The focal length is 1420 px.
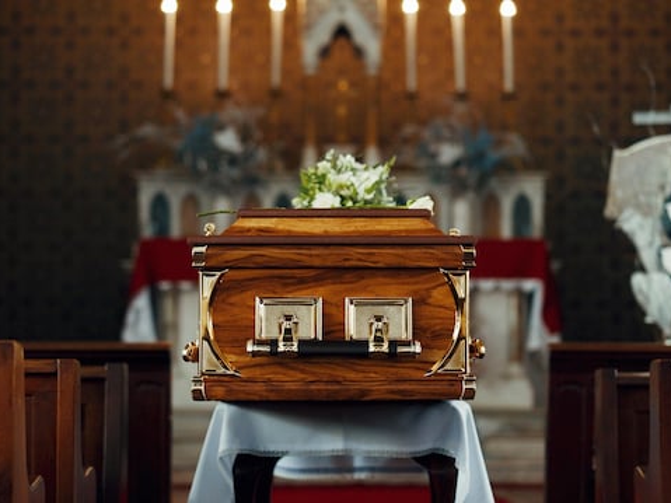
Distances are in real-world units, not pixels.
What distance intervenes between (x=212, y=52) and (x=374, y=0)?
1224 millimetres

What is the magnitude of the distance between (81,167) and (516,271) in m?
3.43

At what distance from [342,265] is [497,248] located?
4.93m

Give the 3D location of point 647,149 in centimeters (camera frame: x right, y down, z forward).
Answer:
(150, -49, 688)

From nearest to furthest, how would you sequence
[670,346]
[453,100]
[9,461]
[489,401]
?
[9,461] → [670,346] → [489,401] → [453,100]

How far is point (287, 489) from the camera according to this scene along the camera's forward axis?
7.20 meters

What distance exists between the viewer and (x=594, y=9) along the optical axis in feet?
34.0

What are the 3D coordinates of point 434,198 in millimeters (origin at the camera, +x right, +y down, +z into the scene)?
(644, -345, 9233)

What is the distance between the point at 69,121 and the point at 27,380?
634 centimetres

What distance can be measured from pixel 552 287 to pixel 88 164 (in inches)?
141

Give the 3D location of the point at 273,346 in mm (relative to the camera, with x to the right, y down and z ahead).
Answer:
(-148, 229, 3416)

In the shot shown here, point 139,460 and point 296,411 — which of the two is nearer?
point 296,411

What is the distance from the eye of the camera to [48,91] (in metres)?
10.2

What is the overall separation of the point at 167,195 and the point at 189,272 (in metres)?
1.24

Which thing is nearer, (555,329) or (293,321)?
(293,321)

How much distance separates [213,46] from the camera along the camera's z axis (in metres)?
10.2

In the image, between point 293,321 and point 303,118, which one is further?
point 303,118

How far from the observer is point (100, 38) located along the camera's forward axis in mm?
10235

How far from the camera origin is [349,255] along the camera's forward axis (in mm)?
3501

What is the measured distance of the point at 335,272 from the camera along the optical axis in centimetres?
351

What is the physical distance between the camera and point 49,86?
10166mm

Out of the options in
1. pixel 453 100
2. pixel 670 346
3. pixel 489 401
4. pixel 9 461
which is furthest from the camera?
pixel 453 100

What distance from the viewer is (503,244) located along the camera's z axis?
8356mm
